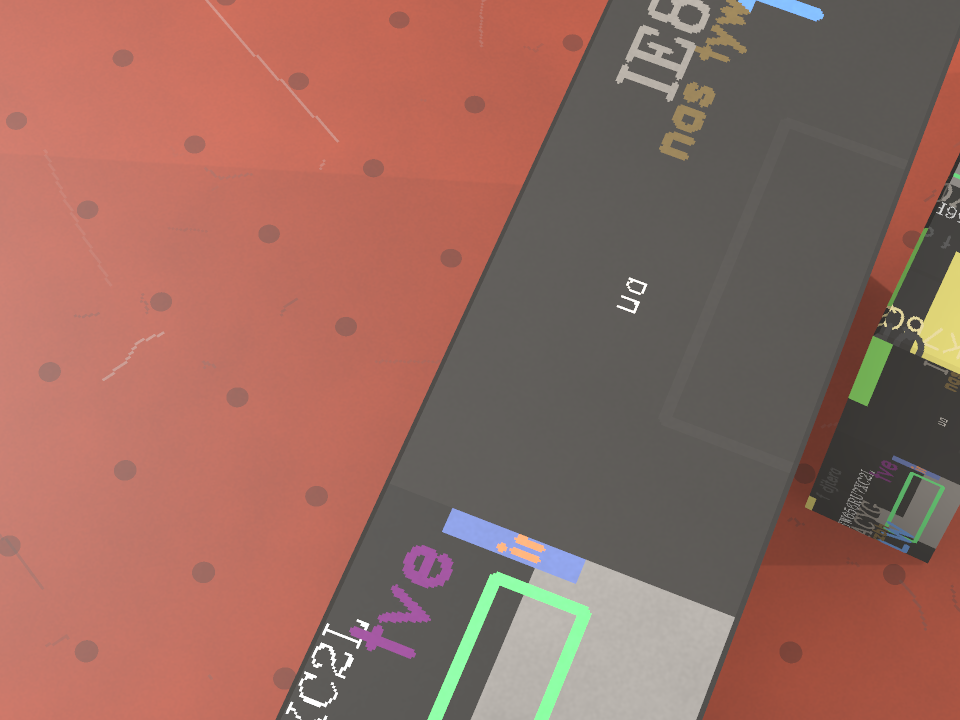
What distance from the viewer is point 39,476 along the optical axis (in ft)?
1.749

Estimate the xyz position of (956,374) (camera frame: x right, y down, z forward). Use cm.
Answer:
(8.9, 0.3, 46.2)

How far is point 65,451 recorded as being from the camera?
1.758ft

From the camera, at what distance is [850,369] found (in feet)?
1.815

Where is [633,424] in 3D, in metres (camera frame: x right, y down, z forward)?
(0.023, 0.010, 0.368)

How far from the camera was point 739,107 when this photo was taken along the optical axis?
394 millimetres

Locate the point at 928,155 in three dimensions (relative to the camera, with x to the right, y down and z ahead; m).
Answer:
(0.105, -0.048, 0.580)

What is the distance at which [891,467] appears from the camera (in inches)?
19.83

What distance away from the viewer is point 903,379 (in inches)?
18.60

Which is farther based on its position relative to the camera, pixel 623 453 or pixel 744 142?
pixel 744 142

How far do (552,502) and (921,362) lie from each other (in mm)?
127

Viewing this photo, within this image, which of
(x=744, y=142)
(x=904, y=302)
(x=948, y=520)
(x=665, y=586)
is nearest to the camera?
(x=665, y=586)

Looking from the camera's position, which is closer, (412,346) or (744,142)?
(744,142)

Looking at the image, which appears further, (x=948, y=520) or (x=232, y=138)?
(x=232, y=138)

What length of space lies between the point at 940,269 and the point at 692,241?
0.103 metres

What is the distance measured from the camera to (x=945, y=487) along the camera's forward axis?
0.500m

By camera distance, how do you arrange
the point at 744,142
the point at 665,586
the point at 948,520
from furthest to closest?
1. the point at 948,520
2. the point at 744,142
3. the point at 665,586

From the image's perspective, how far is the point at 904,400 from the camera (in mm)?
479

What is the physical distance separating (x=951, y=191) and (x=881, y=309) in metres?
0.084

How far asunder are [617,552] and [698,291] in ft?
0.149

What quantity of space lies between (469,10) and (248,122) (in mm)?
61

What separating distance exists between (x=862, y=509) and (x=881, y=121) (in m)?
0.149

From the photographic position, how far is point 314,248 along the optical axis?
561 mm
